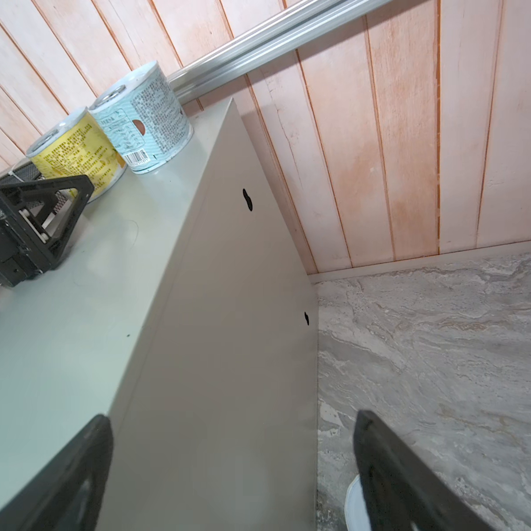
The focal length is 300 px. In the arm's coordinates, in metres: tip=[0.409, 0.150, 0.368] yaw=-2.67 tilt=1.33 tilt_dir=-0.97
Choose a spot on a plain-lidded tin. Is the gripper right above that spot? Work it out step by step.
Plain-lidded tin: pixel (139, 113)
Going straight down, the gripper lands: below the image
Gap right in the image ~ -0.056 m
Gap up in the image ~ 0.227 m
Image right, in the arm's axes = (cos(yaw), sin(yaw)) = (cos(-2.67), sin(-2.67)) = (-0.891, -0.454)
Image up, in the arm's axes = (-sin(yaw), cos(yaw)) = (0.454, -0.891)
Move = gap right * image right + gap up * image up = -0.056 * (-0.891, -0.454) + 0.227 * (0.454, -0.891) = (0.153, -0.177) m
Target = tip + move = (0.409, 0.150) + (0.153, -0.177) = (0.562, -0.027) m
Distance to move = sqrt(0.153**2 + (-0.177)**2) = 0.234 m
Lined up (within 0.02 m)? 0.234 >= 0.02, so no
